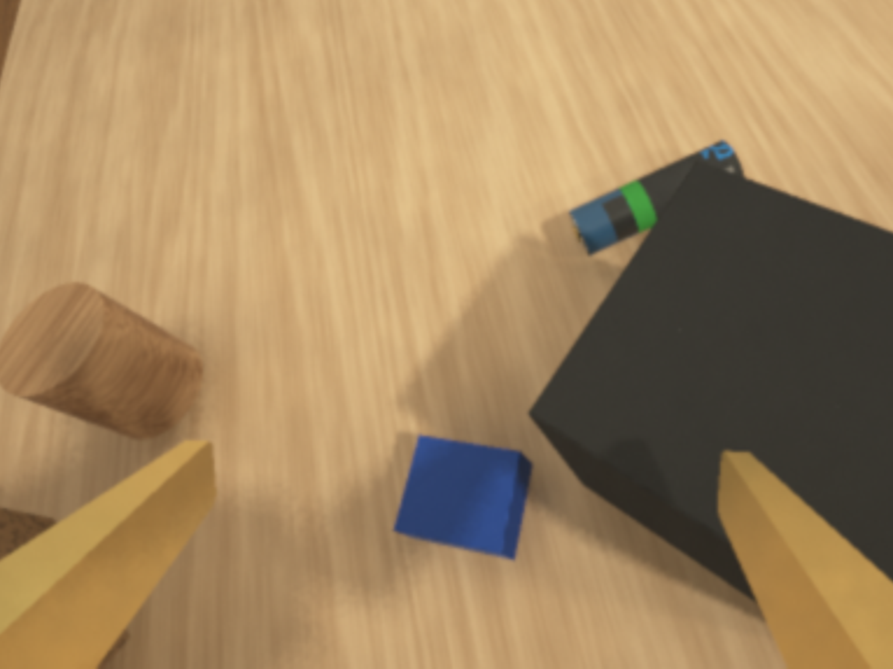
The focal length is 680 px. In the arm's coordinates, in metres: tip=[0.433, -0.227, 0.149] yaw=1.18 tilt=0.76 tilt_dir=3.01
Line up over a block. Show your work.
Block: pixel (465, 497)
Going straight down, the gripper lands at: (571, 551)
Gap right in the picture ≈ -0.033 m
Gap up in the picture ≈ 0.015 m
Picture right, in the arm's axes = (cos(yaw), sin(yaw)) = (cos(1.18), sin(1.18)) = (0.381, 0.925)
Picture up, in the arm's axes = (-sin(yaw), cos(yaw)) = (-0.925, 0.381)
Move = gap right × picture right + gap up × picture up = -0.033 × (0.381, 0.925) + 0.015 × (-0.925, 0.381) = (-0.026, -0.025) m
Goal = tip + move = (0.433, -0.227) + (-0.026, -0.025) = (0.407, -0.252) m
Distance to move = √((-0.026)² + (-0.025)²) = 0.036 m
Lined up before the move (within 0.02 m)? 0.036 ≥ 0.02, so no
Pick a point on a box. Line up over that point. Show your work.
Box: pixel (786, 374)
Going straight down, the gripper lands at: (571, 551)
Gap right in the picture ≈ 0.067 m
Gap up in the picture ≈ 0.027 m
Picture right, in the arm's axes = (cos(yaw), sin(yaw)) = (cos(1.18), sin(1.18)) = (0.381, 0.925)
Picture up, in the arm's axes = (-sin(yaw), cos(yaw)) = (-0.925, 0.381)
Move = gap right × picture right + gap up × picture up = 0.067 × (0.381, 0.925) + 0.027 × (-0.925, 0.381) = (0.001, 0.072) m
Goal = tip + move = (0.433, -0.227) + (0.001, 0.072) = (0.434, -0.155) m
Distance to move = √(0.001² + 0.072²) = 0.072 m
Lined up before the move (within 0.02 m)? 0.072 ≥ 0.02, so no
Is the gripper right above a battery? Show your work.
Battery: pixel (642, 201)
Going straight down, the gripper lands at: (571, 551)
Gap right in the picture ≈ 0.036 m
Gap up in the picture ≈ 0.126 m
Picture right, in the arm's axes = (cos(yaw), sin(yaw)) = (cos(1.18), sin(1.18)) = (0.381, 0.925)
Picture up, in the arm's axes = (-sin(yaw), cos(yaw)) = (-0.925, 0.381)
Move = gap right × picture right + gap up × picture up = 0.036 × (0.381, 0.925) + 0.126 × (-0.925, 0.381) = (-0.103, 0.081) m
Goal = tip + move = (0.433, -0.227) + (-0.103, 0.081) = (0.330, -0.146) m
Distance to move = √((-0.103)² + 0.081²) = 0.131 m
Lined up (within 0.02 m)? 0.131 ≥ 0.02, so no
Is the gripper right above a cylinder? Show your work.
Cylinder: pixel (99, 362)
Going straight down, the gripper lands at: (571, 551)
Gap right in the picture ≈ -0.169 m
Gap up in the picture ≈ 0.061 m
Picture right, in the arm's axes = (cos(yaw), sin(yaw)) = (cos(1.18), sin(1.18)) = (0.381, 0.925)
Picture up, in the arm's axes = (-sin(yaw), cos(yaw)) = (-0.925, 0.381)
Move = gap right × picture right + gap up × picture up = -0.169 × (0.381, 0.925) + 0.061 × (-0.925, 0.381) = (-0.121, -0.133) m
Goal = tip + move = (0.433, -0.227) + (-0.121, -0.133) = (0.312, -0.360) m
Distance to move = √((-0.121)² + (-0.133)²) = 0.180 m
Lined up (within 0.02 m)? 0.180 ≥ 0.02, so no
